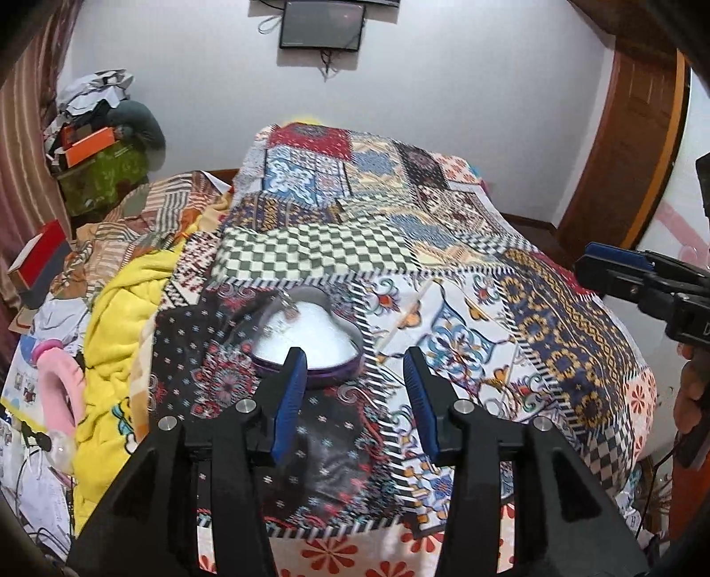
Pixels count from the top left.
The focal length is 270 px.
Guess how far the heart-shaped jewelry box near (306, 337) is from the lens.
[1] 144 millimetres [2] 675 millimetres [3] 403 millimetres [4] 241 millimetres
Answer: 4
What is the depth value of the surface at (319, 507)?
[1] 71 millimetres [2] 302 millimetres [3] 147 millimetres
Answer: 3
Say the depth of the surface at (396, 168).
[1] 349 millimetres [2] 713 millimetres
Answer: 2
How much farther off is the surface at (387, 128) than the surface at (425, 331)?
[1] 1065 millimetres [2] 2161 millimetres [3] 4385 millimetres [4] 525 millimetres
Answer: 1
